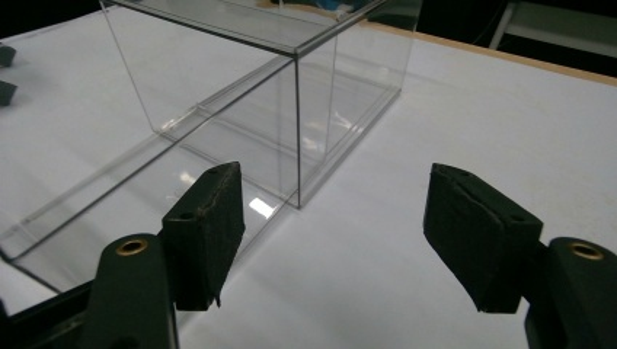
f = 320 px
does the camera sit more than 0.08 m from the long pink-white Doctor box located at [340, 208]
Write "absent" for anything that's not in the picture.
absent
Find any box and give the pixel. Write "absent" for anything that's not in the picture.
[291, 93]
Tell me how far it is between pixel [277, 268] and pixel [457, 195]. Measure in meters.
0.129 m.
